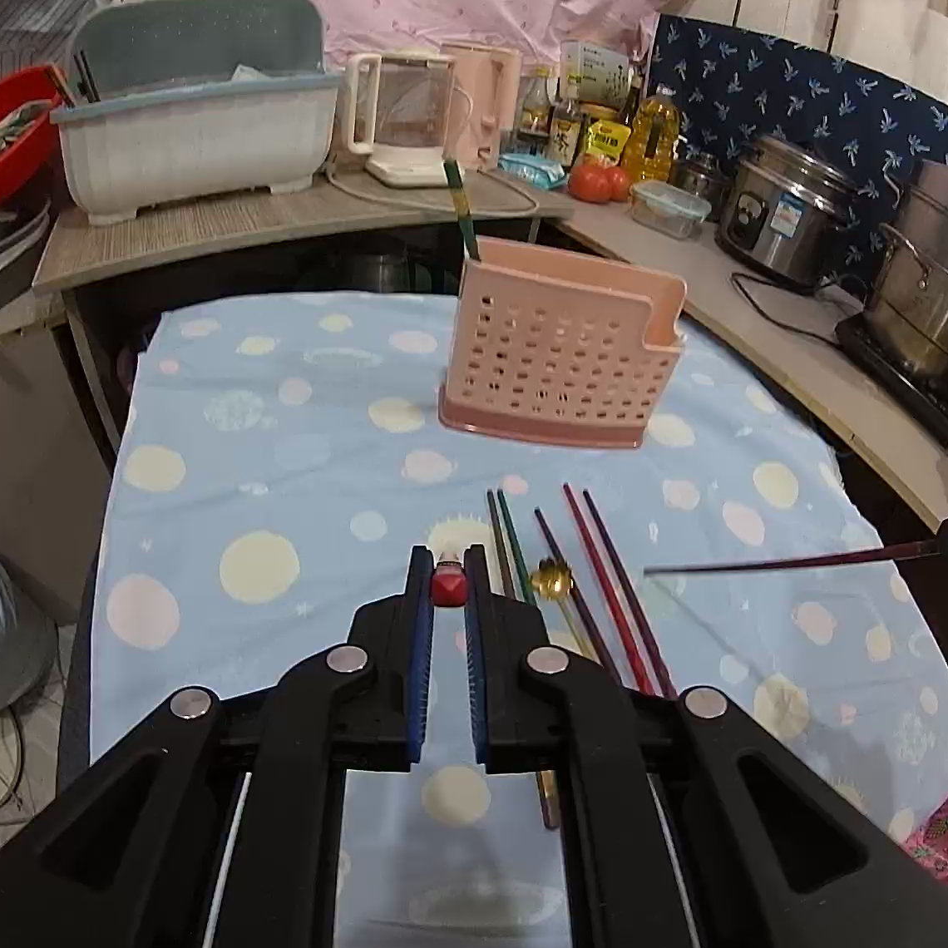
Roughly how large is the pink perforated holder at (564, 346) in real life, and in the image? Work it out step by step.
True span ≈ 15.9 cm
Edge pixels: (547, 442), (581, 254)
Span in pixels = √((581 - 547)² + (442 - 254)²) = 191 px
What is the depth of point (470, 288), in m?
0.350
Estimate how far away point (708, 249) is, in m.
0.848
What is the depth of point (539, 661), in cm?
7.6
